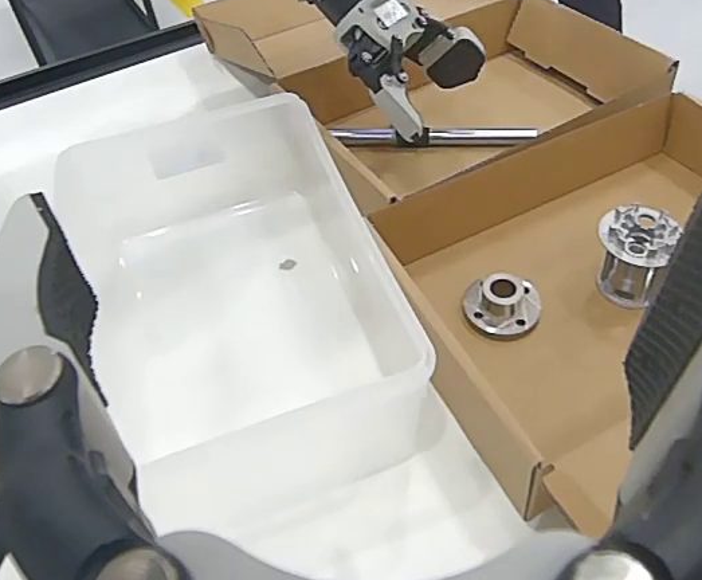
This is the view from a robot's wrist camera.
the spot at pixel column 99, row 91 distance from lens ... 0.697m
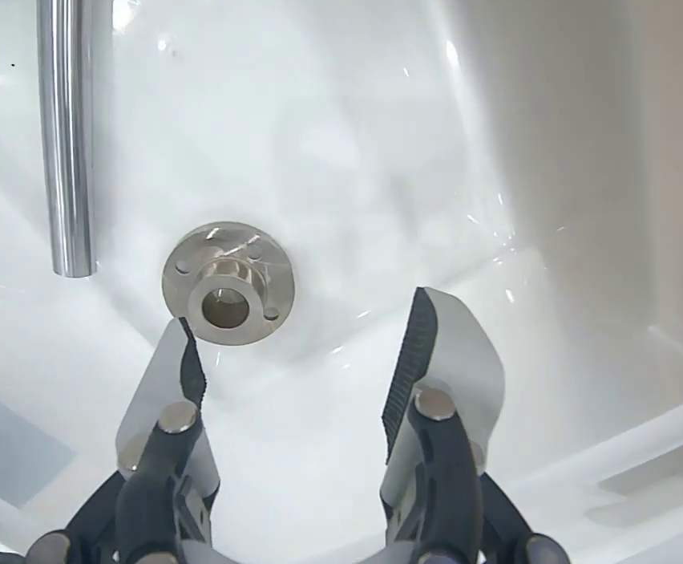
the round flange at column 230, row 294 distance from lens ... 0.167m
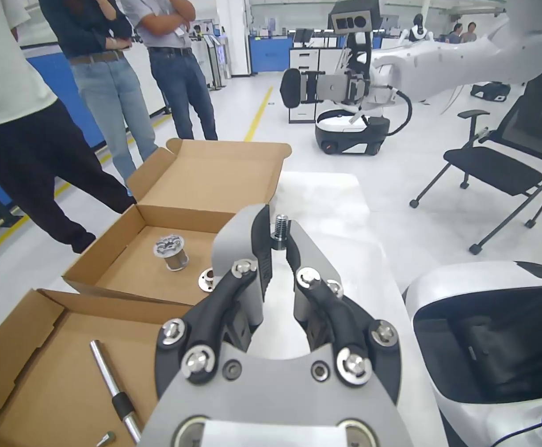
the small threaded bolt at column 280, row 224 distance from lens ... 0.129m
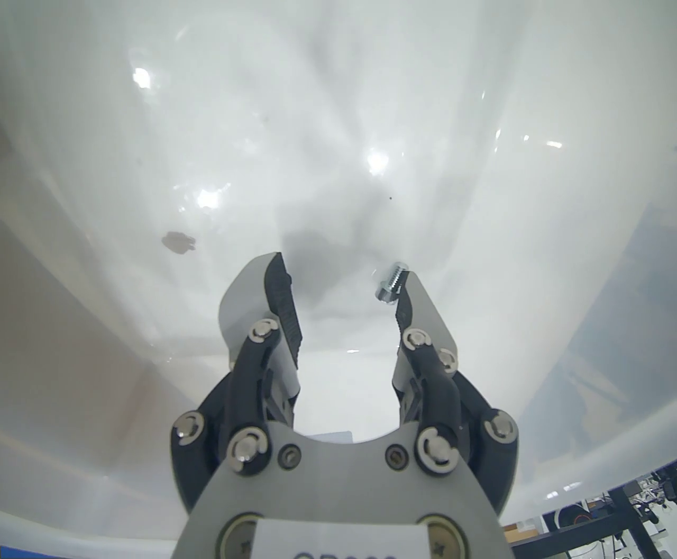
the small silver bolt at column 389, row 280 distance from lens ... 0.144m
